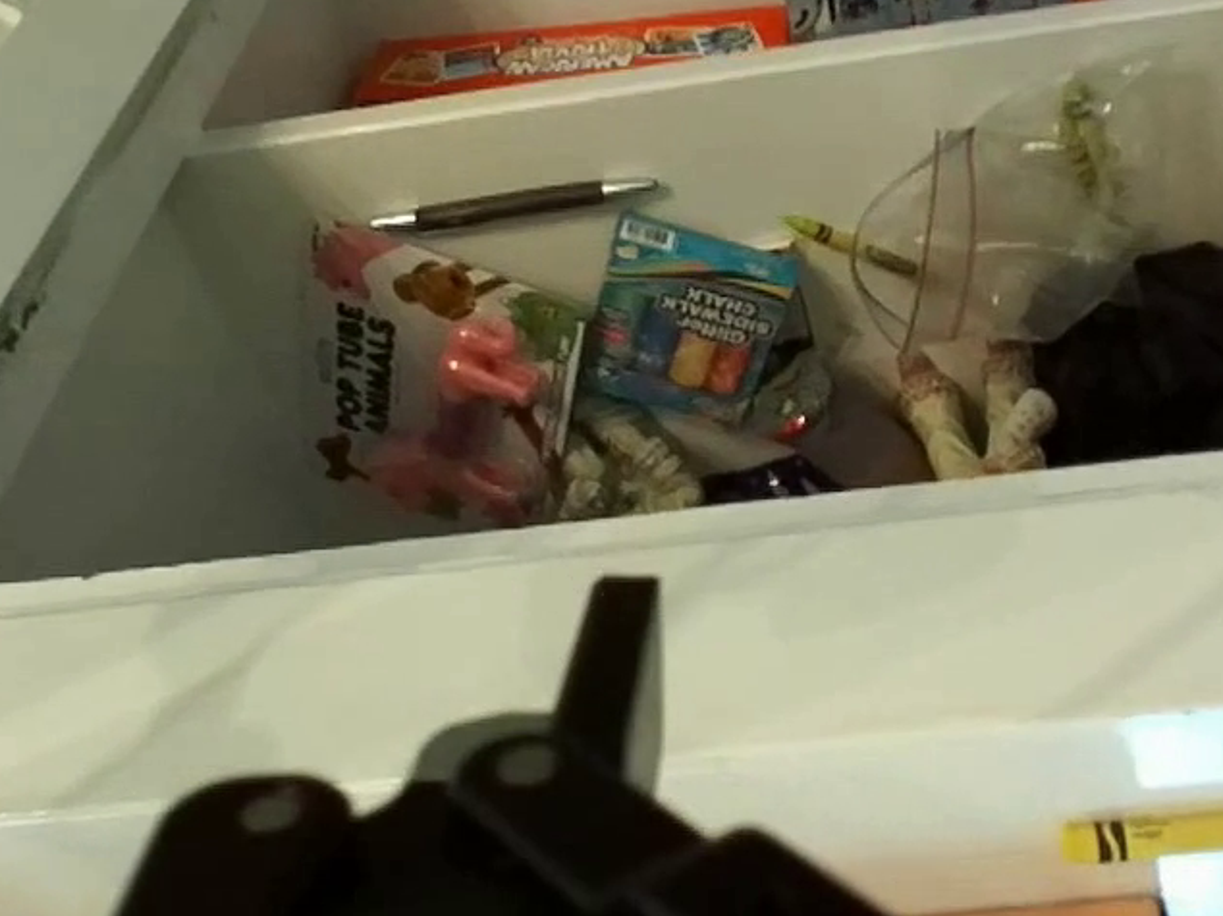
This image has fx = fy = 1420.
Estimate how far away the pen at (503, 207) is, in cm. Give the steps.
Actual size ≈ 13.8 cm
Edge pixels: (374, 229), (659, 182)
Apparent size = √((659 − 374)² + (229 − 182)²) = 289 px
Depth = focal length × actual size ÷ apparent size = 1420 × 13.8 ÷ 289 = 67.8 cm
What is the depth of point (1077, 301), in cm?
60.4
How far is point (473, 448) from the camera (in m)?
0.72
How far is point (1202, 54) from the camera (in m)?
0.61
